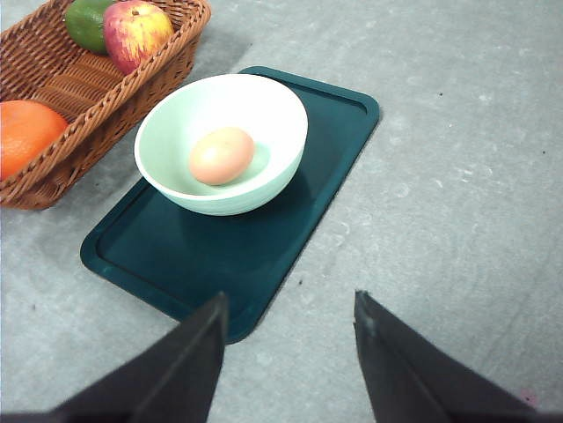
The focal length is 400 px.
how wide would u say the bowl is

about 12.8 cm

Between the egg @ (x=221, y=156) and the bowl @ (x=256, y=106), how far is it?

about 5.7 cm

